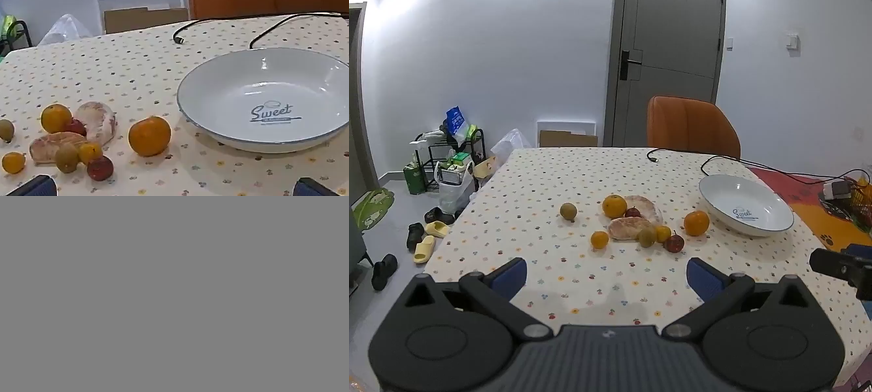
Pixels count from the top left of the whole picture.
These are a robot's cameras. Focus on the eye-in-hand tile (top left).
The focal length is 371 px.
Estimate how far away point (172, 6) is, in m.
1.88
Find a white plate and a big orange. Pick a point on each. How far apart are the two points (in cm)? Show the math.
White plate: at (335, 80), depth ≈ 40.6 cm
Big orange: at (150, 136), depth ≈ 36.4 cm
Gap across the image ≈ 22.1 cm
Depth gap = 40.6 − 36.4 = 4.2 cm
Straight-line distance = √(gap across the image² + depth gap²) = √(22.1² + 4.2²) = 22.5 cm
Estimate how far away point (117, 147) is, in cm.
39.9
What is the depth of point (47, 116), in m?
0.43
